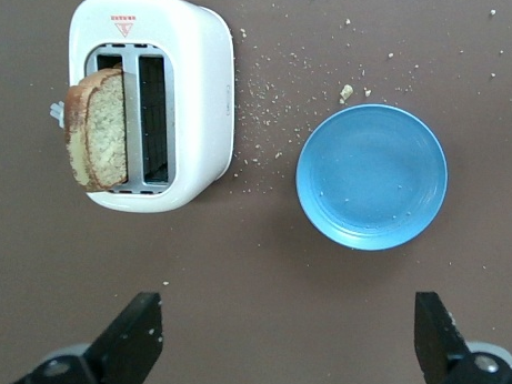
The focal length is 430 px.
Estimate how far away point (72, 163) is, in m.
0.36
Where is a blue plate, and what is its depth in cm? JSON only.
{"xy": [371, 177], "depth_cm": 58.4}
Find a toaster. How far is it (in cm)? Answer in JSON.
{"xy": [187, 101], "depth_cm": 41.7}
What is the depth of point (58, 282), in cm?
63.0
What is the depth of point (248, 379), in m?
0.65
